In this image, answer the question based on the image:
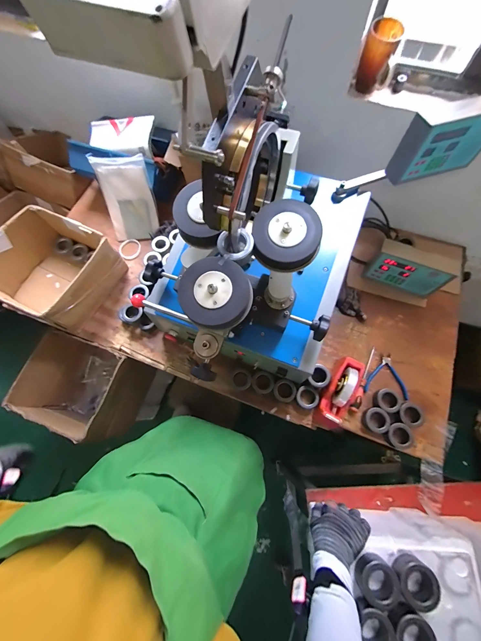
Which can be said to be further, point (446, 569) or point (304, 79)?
point (304, 79)

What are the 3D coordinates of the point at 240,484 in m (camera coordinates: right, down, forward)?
(-0.001, 0.388, 0.599)

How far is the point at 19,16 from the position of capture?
33.19 inches

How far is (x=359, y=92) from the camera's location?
27.19 inches

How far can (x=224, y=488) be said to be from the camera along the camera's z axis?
55.4cm

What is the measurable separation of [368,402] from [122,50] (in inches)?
34.40

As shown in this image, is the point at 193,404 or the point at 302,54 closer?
the point at 302,54

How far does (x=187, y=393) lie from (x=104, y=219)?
0.938 m

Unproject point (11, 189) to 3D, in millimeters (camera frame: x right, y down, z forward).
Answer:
(-987, -562, 1086)

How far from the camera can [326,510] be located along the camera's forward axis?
53.0cm

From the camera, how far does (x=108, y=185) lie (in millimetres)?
910

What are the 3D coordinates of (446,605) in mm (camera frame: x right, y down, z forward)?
(380, 526, 466)

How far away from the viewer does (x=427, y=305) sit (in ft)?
2.892

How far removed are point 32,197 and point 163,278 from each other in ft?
2.838

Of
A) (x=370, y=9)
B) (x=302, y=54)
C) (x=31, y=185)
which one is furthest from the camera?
(x=31, y=185)

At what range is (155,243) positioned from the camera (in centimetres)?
94.3

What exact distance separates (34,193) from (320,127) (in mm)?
1141

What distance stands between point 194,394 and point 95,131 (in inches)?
49.23

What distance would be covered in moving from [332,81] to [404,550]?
1130 mm

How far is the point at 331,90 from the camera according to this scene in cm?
71.4

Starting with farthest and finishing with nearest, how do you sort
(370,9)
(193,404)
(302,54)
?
(193,404), (302,54), (370,9)

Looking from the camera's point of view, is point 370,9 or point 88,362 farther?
point 88,362

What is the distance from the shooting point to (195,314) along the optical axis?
46.0 cm
